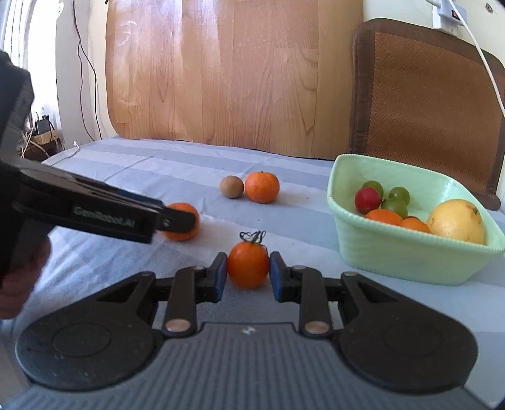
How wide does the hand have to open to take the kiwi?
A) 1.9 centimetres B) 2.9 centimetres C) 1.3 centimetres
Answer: B
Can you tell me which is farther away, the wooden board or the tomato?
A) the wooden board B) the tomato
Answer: A
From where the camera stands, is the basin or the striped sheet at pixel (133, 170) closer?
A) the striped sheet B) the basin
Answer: B
